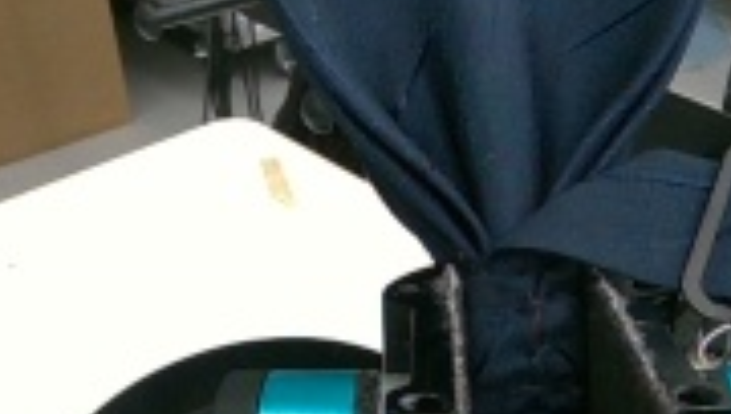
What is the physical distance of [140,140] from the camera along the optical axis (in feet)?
6.352

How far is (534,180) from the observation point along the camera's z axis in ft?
0.299

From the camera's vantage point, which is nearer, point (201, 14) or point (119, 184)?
point (201, 14)

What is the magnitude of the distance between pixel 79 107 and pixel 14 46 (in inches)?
7.12

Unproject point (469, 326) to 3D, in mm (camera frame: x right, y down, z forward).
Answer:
(11, 12, 89)

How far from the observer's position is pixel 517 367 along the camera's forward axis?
0.088m

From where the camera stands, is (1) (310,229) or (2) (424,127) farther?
(1) (310,229)

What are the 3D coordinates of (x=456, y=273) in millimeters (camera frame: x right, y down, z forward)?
(10, 7, 91)

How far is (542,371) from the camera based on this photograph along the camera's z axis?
0.289 feet

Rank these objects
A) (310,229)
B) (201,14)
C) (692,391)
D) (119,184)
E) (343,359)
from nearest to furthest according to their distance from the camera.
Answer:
(692,391), (201,14), (343,359), (310,229), (119,184)

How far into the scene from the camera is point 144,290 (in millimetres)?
439

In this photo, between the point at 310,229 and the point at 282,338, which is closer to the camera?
the point at 282,338

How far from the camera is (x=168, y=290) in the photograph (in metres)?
0.438

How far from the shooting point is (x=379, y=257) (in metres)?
0.465

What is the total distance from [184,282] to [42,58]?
153.0cm

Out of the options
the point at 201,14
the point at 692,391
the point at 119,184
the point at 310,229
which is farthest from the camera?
the point at 119,184

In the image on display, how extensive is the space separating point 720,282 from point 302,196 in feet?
1.465

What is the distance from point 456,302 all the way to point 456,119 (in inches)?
0.73

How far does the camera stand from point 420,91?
0.303ft

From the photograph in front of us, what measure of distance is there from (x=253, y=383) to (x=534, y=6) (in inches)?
1.88

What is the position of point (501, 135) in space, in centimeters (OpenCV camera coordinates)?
(1.4, -0.7, 8.9)

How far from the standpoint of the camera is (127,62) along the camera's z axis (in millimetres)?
2233
